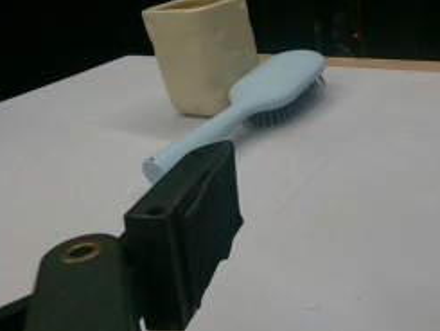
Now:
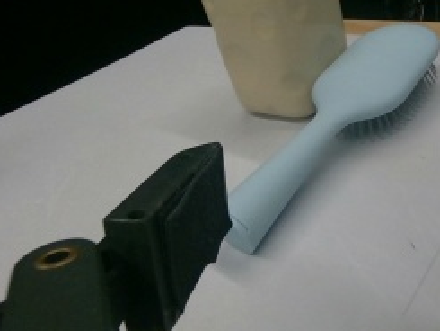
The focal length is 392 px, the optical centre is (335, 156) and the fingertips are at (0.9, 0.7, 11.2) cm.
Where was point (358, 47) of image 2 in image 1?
[265, 63]
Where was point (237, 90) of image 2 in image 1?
[171, 94]
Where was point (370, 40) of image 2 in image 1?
[275, 59]
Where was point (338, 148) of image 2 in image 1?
[245, 133]
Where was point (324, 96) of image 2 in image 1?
[236, 94]
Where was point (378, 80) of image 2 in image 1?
[275, 83]
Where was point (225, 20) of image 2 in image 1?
[162, 38]
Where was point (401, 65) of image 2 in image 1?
[293, 74]
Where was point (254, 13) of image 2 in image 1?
[184, 33]
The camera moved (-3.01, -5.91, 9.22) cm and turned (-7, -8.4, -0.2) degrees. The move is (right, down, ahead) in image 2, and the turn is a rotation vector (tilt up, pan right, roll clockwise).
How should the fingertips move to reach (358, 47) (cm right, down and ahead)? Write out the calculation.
In image 1: (265, 63)
Lens distortion: small
With the camera's turn undone = (265, 63) rotated by (7, 8.4, 0.2) degrees = (322, 12)
Disparity in x = 322 − 358 = -36 px
Pixels from centre = 322 − 335 = -13 px
Depth = (focal length × move right − pixels from centre × move ahead) / disparity = (392 × (-3.01) − (-13) × 9.22) / (-36) = (-1179.92 − (-119.86)) / (-36) = -1060.06 / (-36) = 29.4 cm
Right of the camera = (x − centre x) × depth / focal length = (358 − 335) × 29.4 / 392 = 1.7 cm
Down from the camera = (y − centre y) × depth / focal length = (47 − 156) × 29.4 / 392 = -8.2 cm
From the fingertips = (right, down, depth) − fingertips = (1.7, -8.2, 29.4) − (0.9, 0.7, 11.2) = (0.8, -8.9, 18.2) cm
Between the fingers? no
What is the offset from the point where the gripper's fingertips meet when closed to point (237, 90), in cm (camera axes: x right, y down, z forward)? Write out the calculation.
In image 1: (171, 94)
Lens distortion: small
With the camera's turn undone = (171, 94) rotated by (7, 8.4, 0.2) degrees = (232, 47)
Disparity in y = 47 − 90 = -43 px
Pixels from centre = 47 − 156 = -109 px
Depth = (focal length × move down − pixels from centre × move ahead) / disparity = (392 × (-5.91) − (-109) × 9.22) / (-43) = (-2316.72 − (-1004.98)) / (-43) = -1311.74 / (-43) = 30.5 cm
Right of the camera = (x − centre x) × depth / focal length = (237 − 335) × 30.5 / 392 = -7.6 cm
Down from the camera = (y − centre y) × depth / focal length = (90 − 156) × 30.5 / 392 = -5.1 cm
From the fingertips = (right, down, depth) − fingertips = (-7.6, -5.1, 30.5) − (0.9, 0.7, 11.2) = (-8.5, -5.8, 19.3) cm
Between the fingers? no
